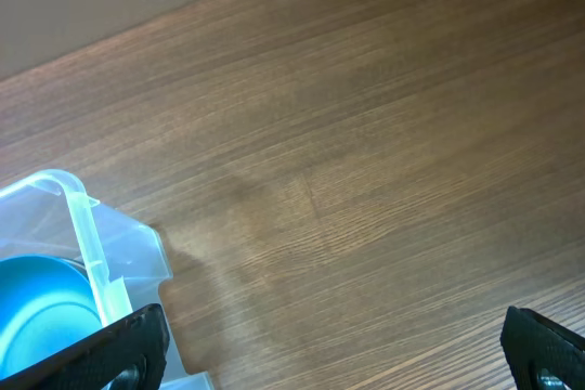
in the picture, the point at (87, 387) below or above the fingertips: below
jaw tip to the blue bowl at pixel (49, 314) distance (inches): 15.2
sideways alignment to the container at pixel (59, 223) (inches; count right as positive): -10.1
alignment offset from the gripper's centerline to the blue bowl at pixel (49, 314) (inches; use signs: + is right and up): [-11.3, -7.0]
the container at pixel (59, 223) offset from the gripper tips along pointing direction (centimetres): 19.8
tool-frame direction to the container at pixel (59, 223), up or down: down
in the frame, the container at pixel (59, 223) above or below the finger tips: above
